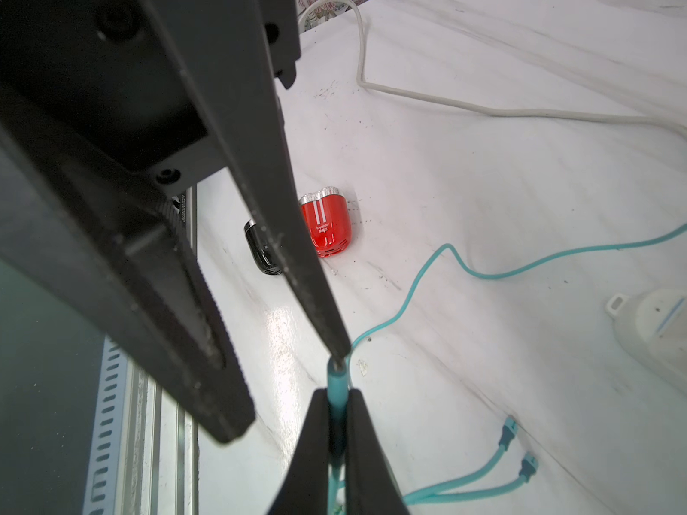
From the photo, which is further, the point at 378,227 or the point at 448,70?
the point at 448,70

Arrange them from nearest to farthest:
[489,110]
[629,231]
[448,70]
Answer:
[629,231], [489,110], [448,70]

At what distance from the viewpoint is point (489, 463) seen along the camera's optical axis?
0.748 ft

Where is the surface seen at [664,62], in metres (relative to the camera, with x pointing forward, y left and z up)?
(0.303, -0.337, 0.191)

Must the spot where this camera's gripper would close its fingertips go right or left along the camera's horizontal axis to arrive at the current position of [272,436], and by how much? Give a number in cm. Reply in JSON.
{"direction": "left", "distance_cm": 6.5}

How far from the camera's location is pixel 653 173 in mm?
269

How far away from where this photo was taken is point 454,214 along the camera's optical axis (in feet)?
1.00

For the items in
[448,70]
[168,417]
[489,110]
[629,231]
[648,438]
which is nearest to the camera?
[648,438]

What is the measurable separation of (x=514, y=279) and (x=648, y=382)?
0.349 feet

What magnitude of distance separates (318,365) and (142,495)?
0.21 meters

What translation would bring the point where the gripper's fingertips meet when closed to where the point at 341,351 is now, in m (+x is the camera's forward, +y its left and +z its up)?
(-0.039, -0.001, 0.030)

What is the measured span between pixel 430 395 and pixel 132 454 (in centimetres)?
31.0

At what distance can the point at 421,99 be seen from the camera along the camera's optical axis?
370 mm

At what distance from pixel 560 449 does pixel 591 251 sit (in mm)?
154

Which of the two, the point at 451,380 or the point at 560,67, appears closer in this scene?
the point at 451,380

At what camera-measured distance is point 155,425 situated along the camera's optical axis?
0.31 m

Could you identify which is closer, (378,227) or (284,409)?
(284,409)

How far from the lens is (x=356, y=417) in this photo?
0.08 metres

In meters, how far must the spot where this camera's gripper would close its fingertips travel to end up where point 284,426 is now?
0.21

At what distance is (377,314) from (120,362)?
0.32 m

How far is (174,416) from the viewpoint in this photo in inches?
12.07

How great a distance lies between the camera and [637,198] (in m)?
0.27

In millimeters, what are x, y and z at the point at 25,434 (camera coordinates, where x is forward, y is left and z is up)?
(345, 384, -199)

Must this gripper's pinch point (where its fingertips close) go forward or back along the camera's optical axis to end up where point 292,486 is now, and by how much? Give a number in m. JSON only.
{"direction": "back", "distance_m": 0.036}

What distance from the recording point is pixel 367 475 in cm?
6.4

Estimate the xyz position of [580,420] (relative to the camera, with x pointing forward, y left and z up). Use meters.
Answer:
(0.223, -0.176, -0.112)

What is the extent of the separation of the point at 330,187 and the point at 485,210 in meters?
0.18
